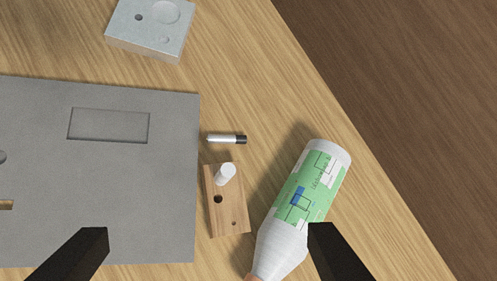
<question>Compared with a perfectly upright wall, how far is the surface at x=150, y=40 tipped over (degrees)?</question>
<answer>90°</answer>
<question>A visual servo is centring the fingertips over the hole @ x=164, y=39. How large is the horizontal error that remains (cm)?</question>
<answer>22 centimetres</answer>
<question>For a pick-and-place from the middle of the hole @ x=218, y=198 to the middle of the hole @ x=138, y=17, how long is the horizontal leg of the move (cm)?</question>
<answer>22 centimetres</answer>
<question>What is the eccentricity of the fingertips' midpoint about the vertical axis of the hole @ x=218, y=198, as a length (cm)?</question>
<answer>5 centimetres</answer>
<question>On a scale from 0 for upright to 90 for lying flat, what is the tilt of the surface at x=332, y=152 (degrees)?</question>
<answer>80°</answer>
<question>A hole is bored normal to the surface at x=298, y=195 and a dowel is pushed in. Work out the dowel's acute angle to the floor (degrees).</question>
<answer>57°</answer>
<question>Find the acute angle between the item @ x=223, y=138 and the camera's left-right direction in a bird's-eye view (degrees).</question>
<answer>3°</answer>
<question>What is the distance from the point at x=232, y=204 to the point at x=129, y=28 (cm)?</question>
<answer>23 centimetres</answer>
